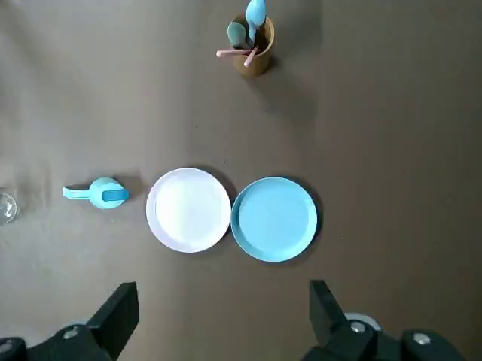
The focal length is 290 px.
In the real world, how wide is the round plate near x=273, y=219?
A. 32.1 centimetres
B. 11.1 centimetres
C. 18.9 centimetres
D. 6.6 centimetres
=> C
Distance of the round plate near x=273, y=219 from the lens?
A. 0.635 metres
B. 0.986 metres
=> A
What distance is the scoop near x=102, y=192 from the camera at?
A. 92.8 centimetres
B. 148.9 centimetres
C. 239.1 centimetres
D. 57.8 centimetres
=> D
